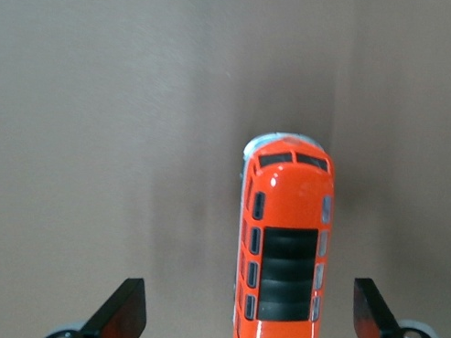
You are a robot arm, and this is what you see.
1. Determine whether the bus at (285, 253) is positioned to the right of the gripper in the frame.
yes
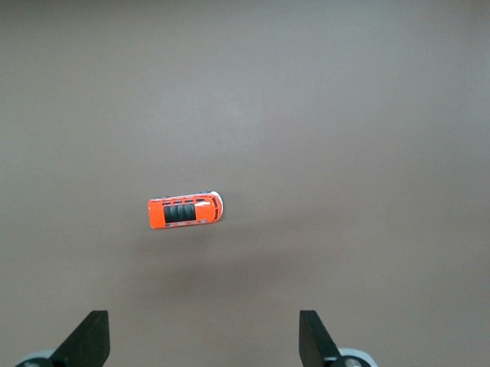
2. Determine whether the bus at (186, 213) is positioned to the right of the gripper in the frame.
no
